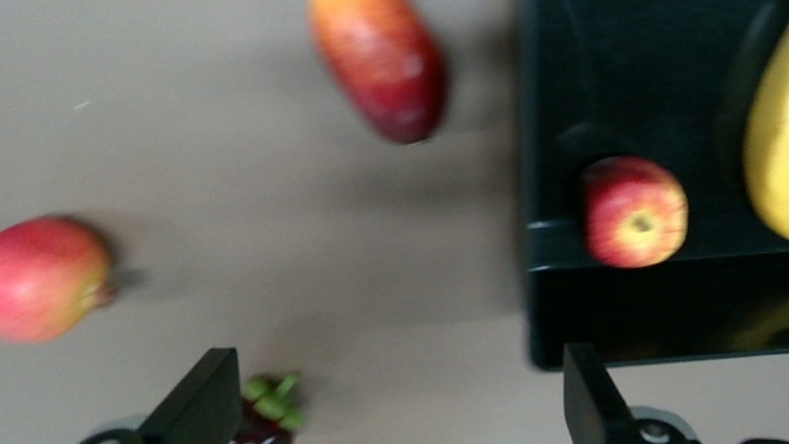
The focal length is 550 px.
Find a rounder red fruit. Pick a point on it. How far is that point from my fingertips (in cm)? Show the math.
Where the fingertips would meet: at (404, 358), depth: about 16.4 cm
Rounder red fruit: at (40, 276), depth: about 34.0 cm
Forward = object depth - fingertip depth = 34.0 - 16.4 = 17.6 cm
Right of the fingertips: about -23.8 cm
Down from the fingertips: about 1.7 cm
Distance = sqrt(forward^2 + right^2 + down^2) = sqrt(17.6^2 + (-23.8)^2 + 1.7^2) = 29.6 cm
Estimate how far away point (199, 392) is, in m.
0.125
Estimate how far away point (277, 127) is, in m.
0.377
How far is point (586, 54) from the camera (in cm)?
36.8
